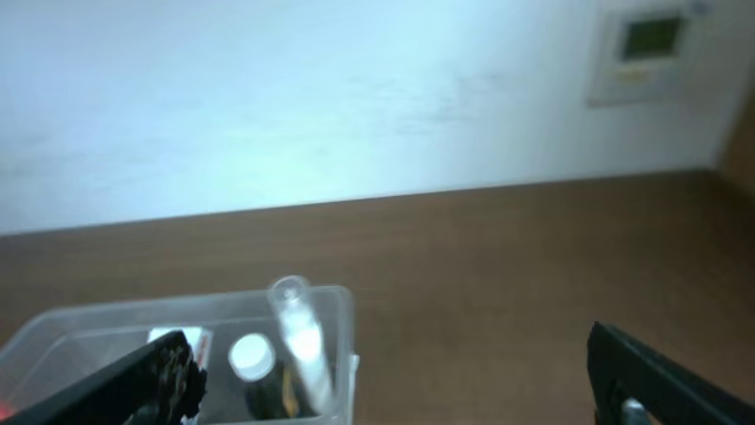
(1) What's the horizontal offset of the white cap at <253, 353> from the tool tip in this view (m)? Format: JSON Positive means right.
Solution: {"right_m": -0.094}
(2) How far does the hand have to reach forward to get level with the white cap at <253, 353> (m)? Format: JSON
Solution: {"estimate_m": 0.149}
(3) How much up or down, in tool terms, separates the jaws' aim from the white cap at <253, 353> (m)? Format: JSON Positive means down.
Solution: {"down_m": 0.150}
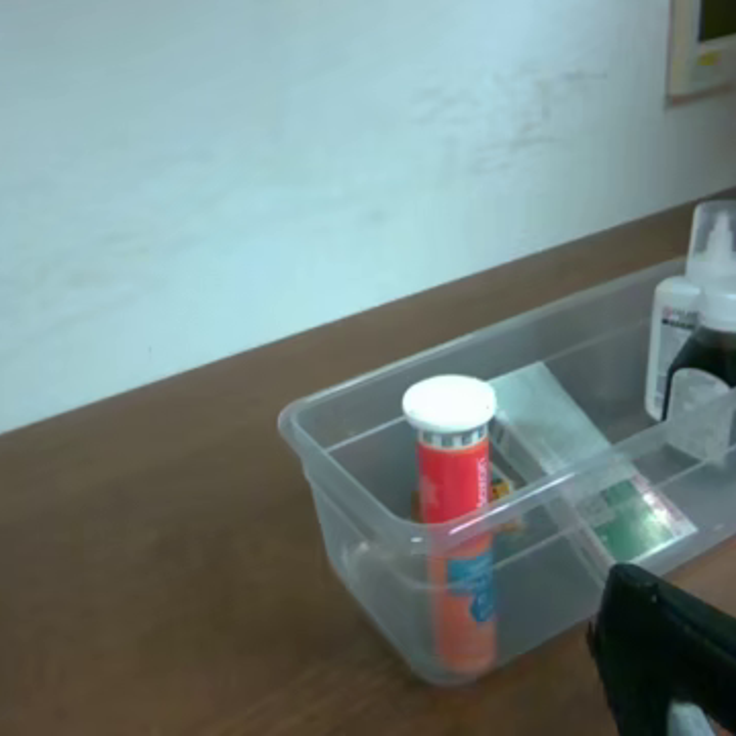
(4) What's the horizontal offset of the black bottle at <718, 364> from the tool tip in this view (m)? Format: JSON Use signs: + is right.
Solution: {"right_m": 0.238}
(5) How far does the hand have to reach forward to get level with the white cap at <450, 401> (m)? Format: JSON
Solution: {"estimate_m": 0.148}
